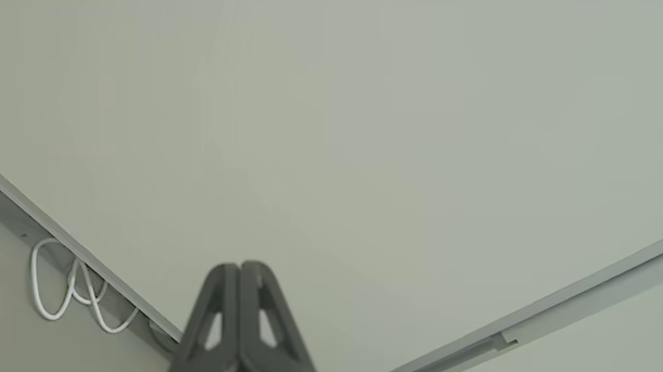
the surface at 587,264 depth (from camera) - 83.9 cm
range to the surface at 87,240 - 73.7 cm
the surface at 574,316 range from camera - 88.3 cm
